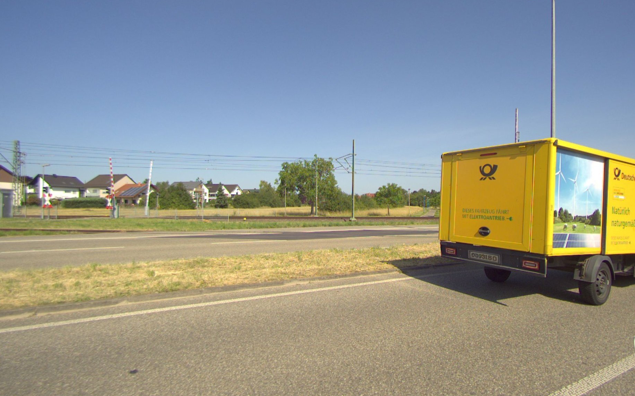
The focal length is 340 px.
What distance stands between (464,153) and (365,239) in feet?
33.5

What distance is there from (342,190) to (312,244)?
55.1 m

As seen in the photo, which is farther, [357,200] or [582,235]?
[357,200]

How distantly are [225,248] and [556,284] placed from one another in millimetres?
8987

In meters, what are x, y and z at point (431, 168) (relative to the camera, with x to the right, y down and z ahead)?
(1.57, -0.40, 4.71)

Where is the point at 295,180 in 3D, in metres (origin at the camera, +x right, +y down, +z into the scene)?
(-3.58, -2.62, 54.72)

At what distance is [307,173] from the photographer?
55.9 meters

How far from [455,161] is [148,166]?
146 ft

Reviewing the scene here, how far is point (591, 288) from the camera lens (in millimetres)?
5983

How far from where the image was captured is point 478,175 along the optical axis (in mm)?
4078

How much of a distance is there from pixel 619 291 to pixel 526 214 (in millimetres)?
3352

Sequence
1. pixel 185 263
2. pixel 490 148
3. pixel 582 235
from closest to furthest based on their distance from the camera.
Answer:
pixel 490 148 < pixel 582 235 < pixel 185 263

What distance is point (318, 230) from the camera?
18309mm

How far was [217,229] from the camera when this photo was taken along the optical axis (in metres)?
18.1

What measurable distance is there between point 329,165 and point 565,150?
157 ft

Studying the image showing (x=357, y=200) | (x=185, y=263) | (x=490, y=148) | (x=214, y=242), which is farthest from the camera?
(x=357, y=200)

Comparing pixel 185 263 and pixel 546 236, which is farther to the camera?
pixel 185 263

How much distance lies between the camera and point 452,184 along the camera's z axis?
439 centimetres

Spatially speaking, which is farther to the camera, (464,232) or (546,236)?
(546,236)

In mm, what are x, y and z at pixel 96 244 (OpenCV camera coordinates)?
(-7382, 1494, 11438)

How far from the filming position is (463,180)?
4.26m

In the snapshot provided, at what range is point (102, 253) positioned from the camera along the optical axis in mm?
9741

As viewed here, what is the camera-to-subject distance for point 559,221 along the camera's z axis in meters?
4.69
